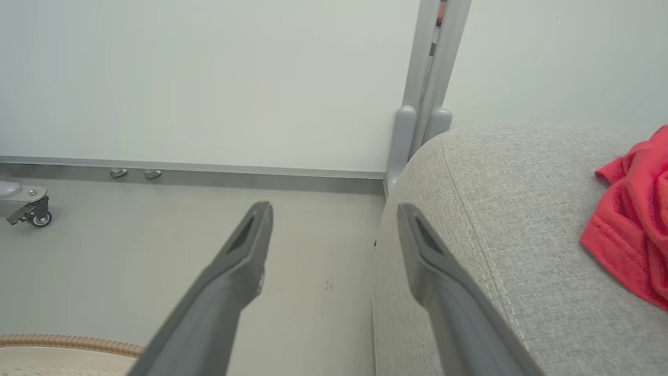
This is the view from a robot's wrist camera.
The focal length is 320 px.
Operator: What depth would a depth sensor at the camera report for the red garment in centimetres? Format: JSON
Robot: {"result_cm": 15.1}
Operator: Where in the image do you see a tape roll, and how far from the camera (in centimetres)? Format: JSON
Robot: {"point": null, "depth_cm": null}
